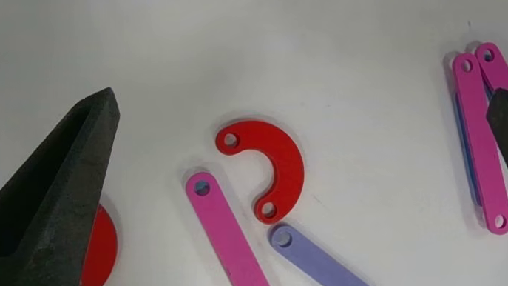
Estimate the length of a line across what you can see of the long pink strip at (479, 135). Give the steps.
Real size ≈ 13.1 cm
Edge pixels: (462, 53), (501, 234)
Apparent size = √((501 - 462)² + (234 - 53)²) = 185 px
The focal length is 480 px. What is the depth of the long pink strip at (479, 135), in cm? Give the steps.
Distance from the camera = focal length × real size / apparent size = 480 × 13.1 / 185 = 34.0 cm
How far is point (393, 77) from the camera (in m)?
0.334
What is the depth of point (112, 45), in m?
0.296
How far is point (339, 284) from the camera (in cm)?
31.4
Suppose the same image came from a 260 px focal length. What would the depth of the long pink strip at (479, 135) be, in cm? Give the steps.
Distance from the camera = focal length × real size / apparent size = 260 × 13.1 / 185 = 18.4 cm
